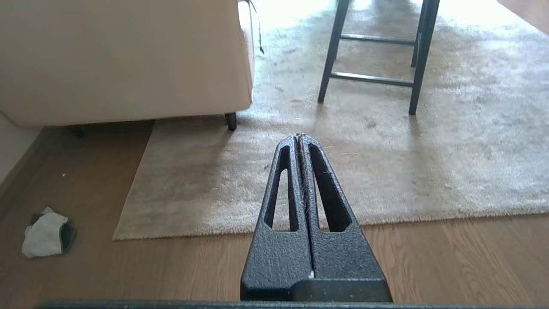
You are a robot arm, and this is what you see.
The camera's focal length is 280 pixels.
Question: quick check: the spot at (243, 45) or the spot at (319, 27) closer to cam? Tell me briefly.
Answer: Should be the spot at (243, 45).

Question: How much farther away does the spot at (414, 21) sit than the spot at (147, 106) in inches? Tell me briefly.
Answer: Around 27.5 inches, I think.

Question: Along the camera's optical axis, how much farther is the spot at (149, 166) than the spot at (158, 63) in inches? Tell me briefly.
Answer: Close to 7.7 inches.

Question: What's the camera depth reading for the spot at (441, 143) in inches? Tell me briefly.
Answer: Depth: 39.0 inches.

